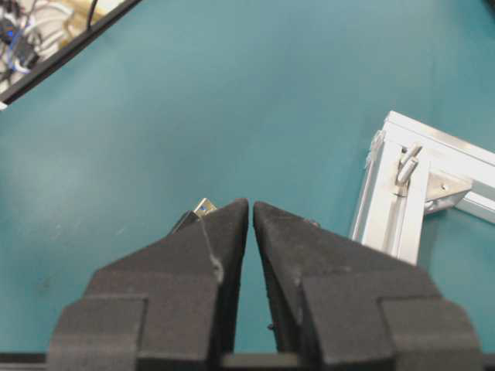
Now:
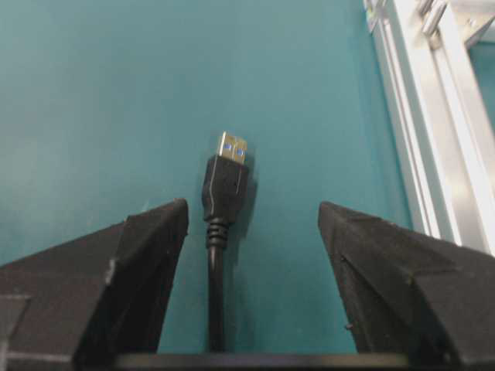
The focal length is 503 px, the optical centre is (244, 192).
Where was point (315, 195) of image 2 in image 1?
[256, 271]
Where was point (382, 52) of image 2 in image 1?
[364, 186]
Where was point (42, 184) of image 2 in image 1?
[56, 185]
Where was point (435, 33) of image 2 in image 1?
[406, 184]
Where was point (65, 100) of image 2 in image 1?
[103, 135]
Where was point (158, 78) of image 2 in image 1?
[179, 144]
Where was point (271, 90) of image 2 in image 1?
[261, 182]
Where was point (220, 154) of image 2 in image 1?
[194, 211]
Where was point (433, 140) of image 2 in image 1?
hidden
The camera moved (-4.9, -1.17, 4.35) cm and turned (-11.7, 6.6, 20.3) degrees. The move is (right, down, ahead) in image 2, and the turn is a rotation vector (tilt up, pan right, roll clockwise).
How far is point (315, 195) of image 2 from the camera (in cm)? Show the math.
Same point in image 1: (256, 271)
Lens distortion: small
Corrected for the turn = (256, 271) rotated by (11.7, -6.6, -20.3) degrees = (208, 171)
Disparity in x = 208 - 315 = -107 px
Pixels from centre = 208 - 244 = -36 px
Depth = (focal length * move right - pixels from centre * move ahead) / disparity = (503 * (-4.9) - (-36) * 4.35) / (-107) = (-2464.7 - (-156.6)) / (-107) = -2308.1 / (-107) = 21.6 cm
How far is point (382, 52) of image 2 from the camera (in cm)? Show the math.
Same point in image 1: (364, 186)
Lens distortion: small
Corrected for the turn = (364, 186) rotated by (11.7, -6.6, -20.3) degrees = (280, 53)
Disparity in x = 280 - 382 = -102 px
Pixels from centre = 280 - 244 = 36 px
Depth = (focal length * move right - pixels from centre * move ahead) / disparity = (503 * (-4.9) - 36 * 4.35) / (-102) = (-2464.7 - 156.6) / (-102) = -2621.3 / (-102) = 25.7 cm
